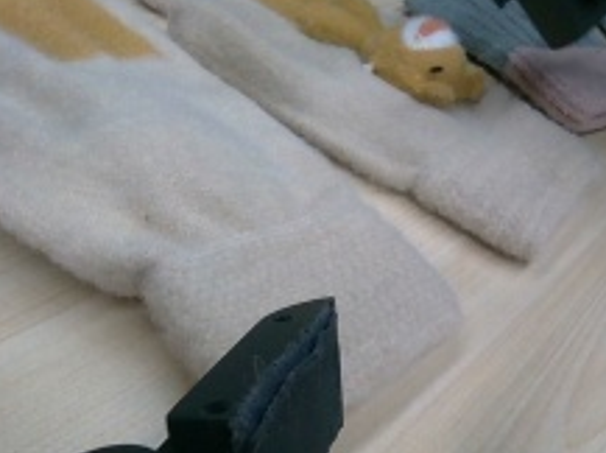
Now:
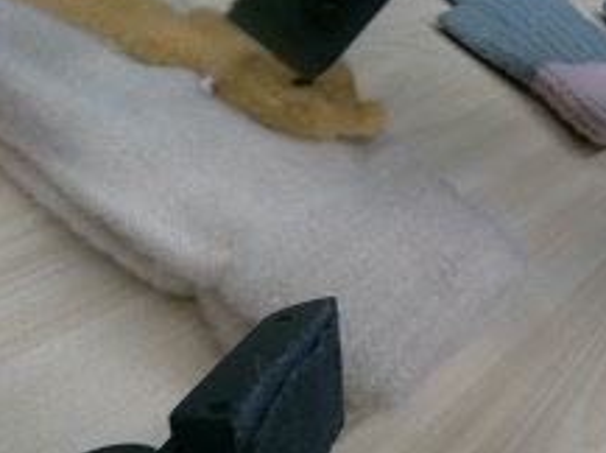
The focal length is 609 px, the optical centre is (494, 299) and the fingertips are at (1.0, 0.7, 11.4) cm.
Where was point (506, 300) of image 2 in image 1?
[481, 296]
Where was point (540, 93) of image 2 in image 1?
[512, 79]
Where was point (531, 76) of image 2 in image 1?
[503, 62]
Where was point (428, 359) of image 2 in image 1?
[411, 361]
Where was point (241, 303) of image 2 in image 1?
[197, 306]
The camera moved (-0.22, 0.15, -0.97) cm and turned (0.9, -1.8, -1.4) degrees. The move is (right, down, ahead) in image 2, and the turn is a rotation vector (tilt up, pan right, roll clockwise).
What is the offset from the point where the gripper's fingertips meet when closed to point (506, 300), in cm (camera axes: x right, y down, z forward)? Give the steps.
In image 1: (481, 296)
Lens distortion: small
Without the rotation = (481, 296) rotated by (-0.9, 1.8, 1.4) degrees = (500, 305)
Parallax in x = 500 − 506 = -6 px, too small to triangulate
Estimated depth ≈ 21.3 cm
Right of the camera = (x − centre x) × depth / focal length = (506 − 494) × 21.3 / 609 = 0.4 cm
Down from the camera = (y − centre y) × depth / focal length = (300 − 299) × 21.3 / 609 = 0.0 cm
Offset = (right, down, depth) − fingertips = (0.4, 0.0, 21.3) − (1.0, 0.7, 11.4) = (-0.6, -0.7, 9.9) cm
Would the fingertips close on that exact spot? no
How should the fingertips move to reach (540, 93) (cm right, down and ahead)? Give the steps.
In image 1: (512, 79)
Lens distortion: small
Without the rotation = (512, 79) rotated by (-0.9, 1.8, 1.4) degrees = (536, 90)
Parallax in x = 536 − 540 = -4 px, too small to triangulate
Estimated depth ≈ 29.8 cm
Right of the camera = (x − centre x) × depth / focal length = (540 − 494) × 29.8 / 609 = 2.3 cm
Down from the camera = (y − centre y) × depth / focal length = (93 − 299) × 29.8 / 609 = -10.1 cm
Offset = (right, down, depth) − fingertips = (2.3, -10.1, 29.8) − (1.0, 0.7, 11.4) = (1.3, -10.8, 18.4) cm
Would the fingertips close on that exact spot? no
